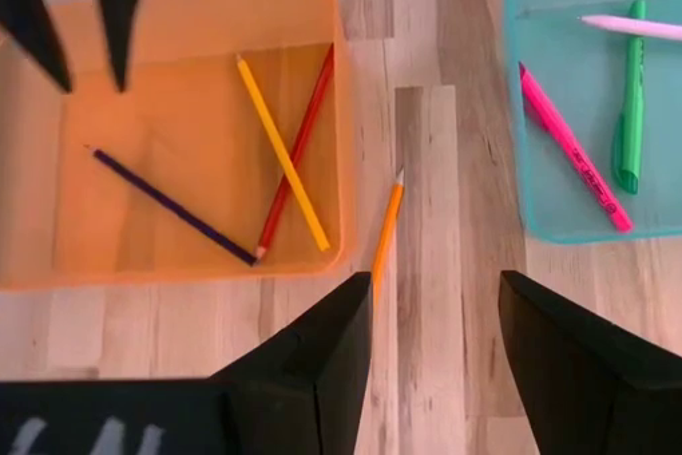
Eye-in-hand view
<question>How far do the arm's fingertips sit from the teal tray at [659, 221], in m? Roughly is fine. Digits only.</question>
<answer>0.25</answer>
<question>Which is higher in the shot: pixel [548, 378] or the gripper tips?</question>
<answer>the gripper tips</answer>
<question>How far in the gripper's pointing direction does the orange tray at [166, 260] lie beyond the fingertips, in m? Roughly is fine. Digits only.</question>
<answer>0.19</answer>
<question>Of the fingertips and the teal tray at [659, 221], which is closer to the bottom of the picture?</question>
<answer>the fingertips</answer>
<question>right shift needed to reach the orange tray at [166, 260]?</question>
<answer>no</answer>
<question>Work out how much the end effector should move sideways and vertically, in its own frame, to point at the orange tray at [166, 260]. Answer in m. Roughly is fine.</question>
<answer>left: 0.19; down: 0.09</answer>
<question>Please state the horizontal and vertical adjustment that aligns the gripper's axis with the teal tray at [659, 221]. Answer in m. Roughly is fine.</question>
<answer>right: 0.17; down: 0.05</answer>
